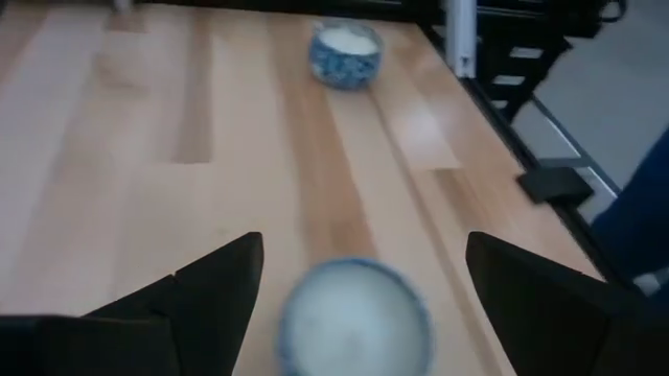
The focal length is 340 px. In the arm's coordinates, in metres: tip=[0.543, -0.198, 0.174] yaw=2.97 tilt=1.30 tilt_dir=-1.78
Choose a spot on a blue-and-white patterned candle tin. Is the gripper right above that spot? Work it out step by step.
Blue-and-white patterned candle tin: at (347, 45)
Going straight down, the gripper lands at: (346, 336)
Error right in the image ~ -0.003 m
Error up in the image ~ 0.237 m
Image right, in the arm's axes = (cos(yaw), sin(yaw)) = (cos(2.97), sin(2.97)) = (-0.985, 0.171)
Image up, in the arm's axes = (-sin(yaw), cos(yaw)) = (-0.171, -0.985)
Move = error right * image right + error up * image up = -0.003 * (-0.985, 0.171) + 0.237 * (-0.171, -0.985) = (-0.038, -0.234) m
Goal = tip + move = (0.543, -0.198) + (-0.038, -0.234) = (0.505, -0.432) m
Distance to move = sqrt((-0.038)**2 + (-0.234)**2) = 0.237 m
Lined up (within 0.02 m)? 0.237 >= 0.02, so no
